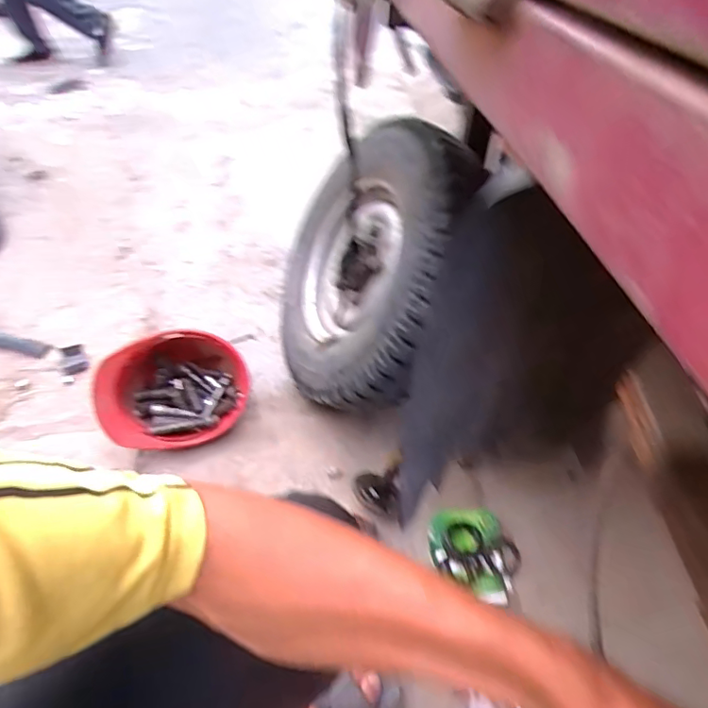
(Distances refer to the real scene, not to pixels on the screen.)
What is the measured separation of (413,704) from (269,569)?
1.871 ft

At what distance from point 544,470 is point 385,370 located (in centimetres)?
38.5

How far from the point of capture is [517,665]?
0.939 ft

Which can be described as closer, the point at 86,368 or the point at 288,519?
the point at 288,519

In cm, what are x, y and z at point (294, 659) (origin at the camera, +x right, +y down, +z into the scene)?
(-3.8, 19.3, 34.2)

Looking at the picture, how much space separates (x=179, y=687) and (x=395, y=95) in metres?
2.571

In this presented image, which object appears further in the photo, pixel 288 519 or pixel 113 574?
pixel 288 519

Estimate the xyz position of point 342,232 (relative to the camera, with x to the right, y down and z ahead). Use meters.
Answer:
(-0.025, -0.260, 1.159)

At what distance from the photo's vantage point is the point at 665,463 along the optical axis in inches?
16.52

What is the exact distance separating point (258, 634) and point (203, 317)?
1161 mm

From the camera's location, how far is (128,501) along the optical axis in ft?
1.000

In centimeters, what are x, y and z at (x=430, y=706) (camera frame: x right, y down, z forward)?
(10.6, 48.4, 74.3)

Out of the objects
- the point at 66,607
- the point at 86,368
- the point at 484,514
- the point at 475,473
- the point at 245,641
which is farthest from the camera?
the point at 86,368

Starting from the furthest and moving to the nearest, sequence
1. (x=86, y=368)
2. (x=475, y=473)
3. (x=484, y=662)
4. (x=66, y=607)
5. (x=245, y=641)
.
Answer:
(x=86, y=368)
(x=475, y=473)
(x=245, y=641)
(x=484, y=662)
(x=66, y=607)

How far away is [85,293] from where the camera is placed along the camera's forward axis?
5.103 ft

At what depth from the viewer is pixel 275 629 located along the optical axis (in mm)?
330

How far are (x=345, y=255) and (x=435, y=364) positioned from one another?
818 mm

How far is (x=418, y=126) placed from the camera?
96.2 centimetres

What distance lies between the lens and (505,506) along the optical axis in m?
1.018

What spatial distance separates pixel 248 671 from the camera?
44.4 cm

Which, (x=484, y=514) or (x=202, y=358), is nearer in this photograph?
(x=484, y=514)

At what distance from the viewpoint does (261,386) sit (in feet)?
3.983

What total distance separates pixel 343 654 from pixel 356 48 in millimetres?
797
